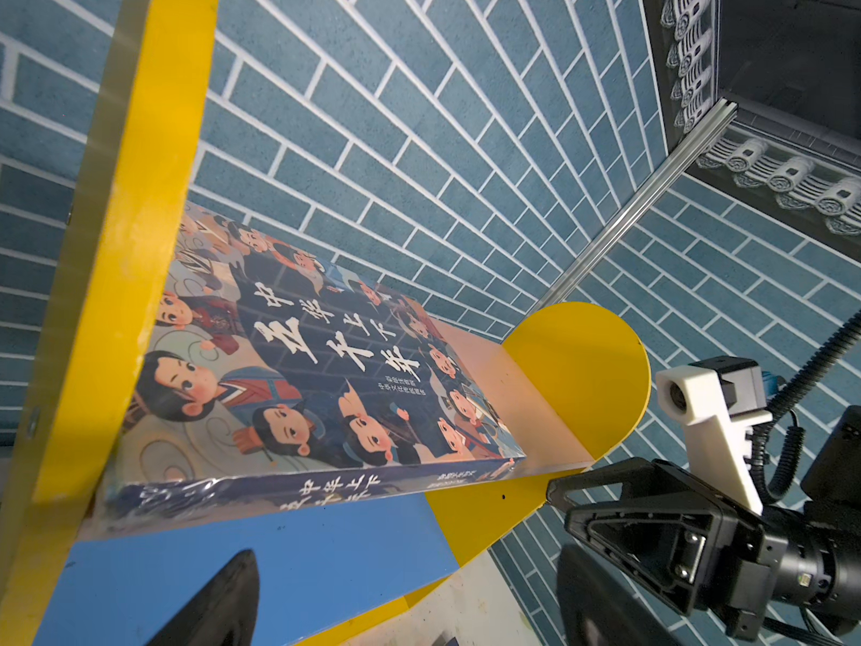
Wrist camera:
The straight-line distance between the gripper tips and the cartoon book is 8.4 centimetres.
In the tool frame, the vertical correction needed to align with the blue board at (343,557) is 32.5 centimetres down.
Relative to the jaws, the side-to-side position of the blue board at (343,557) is 7.5 centimetres to the left.
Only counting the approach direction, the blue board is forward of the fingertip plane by 23.6 centimetres.
